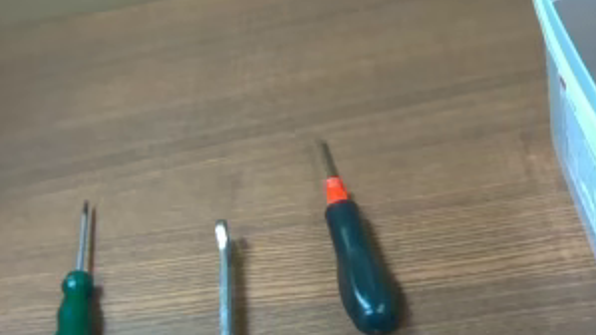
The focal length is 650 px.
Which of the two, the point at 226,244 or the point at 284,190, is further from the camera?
the point at 284,190

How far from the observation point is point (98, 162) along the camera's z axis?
16.81 inches

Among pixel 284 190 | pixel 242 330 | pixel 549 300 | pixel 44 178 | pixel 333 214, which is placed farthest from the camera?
pixel 44 178

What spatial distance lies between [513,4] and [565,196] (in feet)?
0.662

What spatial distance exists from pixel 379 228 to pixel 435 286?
46 millimetres

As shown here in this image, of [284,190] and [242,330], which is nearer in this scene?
[242,330]

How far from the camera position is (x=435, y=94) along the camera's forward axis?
1.337 feet

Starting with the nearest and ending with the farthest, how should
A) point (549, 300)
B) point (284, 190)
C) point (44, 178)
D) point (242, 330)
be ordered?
point (549, 300), point (242, 330), point (284, 190), point (44, 178)

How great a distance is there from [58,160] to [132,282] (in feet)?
0.462

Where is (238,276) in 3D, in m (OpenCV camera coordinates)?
(-0.030, 0.054, 0.328)

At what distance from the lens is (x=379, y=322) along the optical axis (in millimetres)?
277

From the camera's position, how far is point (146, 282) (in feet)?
1.106

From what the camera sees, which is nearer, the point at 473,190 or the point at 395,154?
the point at 473,190

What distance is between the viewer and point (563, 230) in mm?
308

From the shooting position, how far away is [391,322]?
10.94 inches

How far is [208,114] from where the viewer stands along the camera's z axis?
1.459 feet

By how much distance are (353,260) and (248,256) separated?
0.064 metres

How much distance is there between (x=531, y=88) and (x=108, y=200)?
26.7 cm

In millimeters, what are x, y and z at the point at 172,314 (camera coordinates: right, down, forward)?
(-61, 70, 318)

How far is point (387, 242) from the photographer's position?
325mm

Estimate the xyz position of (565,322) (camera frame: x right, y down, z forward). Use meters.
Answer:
(0.111, 0.064, 0.273)

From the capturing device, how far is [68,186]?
16.32 inches

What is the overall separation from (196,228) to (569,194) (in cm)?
19.6
